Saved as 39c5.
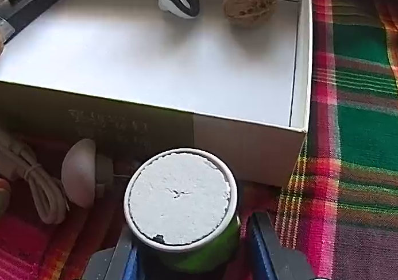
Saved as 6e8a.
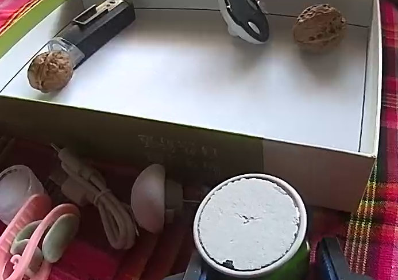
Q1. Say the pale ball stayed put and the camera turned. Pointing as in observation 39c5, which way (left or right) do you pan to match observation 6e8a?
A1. left

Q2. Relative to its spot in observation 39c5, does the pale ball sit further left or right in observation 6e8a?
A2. right

